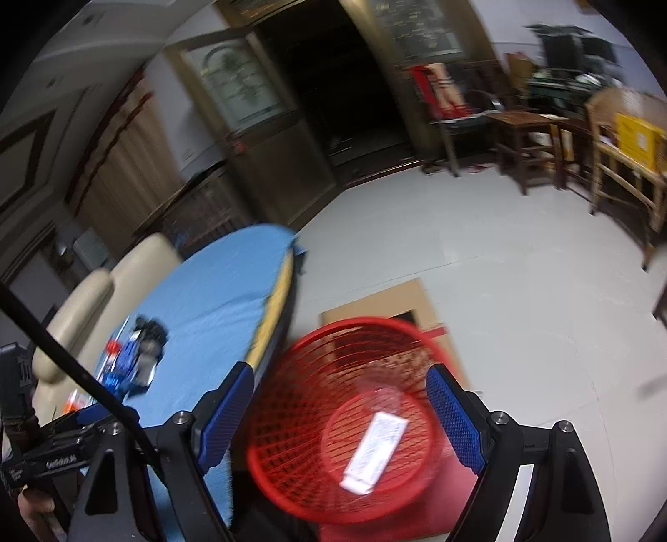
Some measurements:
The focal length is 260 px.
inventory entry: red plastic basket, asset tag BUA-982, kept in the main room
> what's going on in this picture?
a gripper with two blue-padded fingers is over a red plastic basket holding a white packet, in a room with a blue-covered surface, chairs and an open door.
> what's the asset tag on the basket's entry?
BUA-982
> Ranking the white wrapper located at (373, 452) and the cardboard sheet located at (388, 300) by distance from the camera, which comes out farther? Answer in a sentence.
The cardboard sheet, it's more distant.
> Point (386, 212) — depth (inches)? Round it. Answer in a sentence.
I'd say 70 inches.
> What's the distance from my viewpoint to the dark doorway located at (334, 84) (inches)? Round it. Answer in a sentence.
It's about 105 inches away.
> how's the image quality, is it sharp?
it's a bit blurry and tilted, with dark corners.
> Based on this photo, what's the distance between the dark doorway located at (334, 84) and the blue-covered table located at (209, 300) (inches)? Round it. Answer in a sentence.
The distance is about 144 inches.
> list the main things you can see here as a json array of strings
["red plastic basket", "white packet", "cardboard", "blue cover", "open door", "chairs", "wooden stool", "yellow box", "curtain", "gripper fingers"]
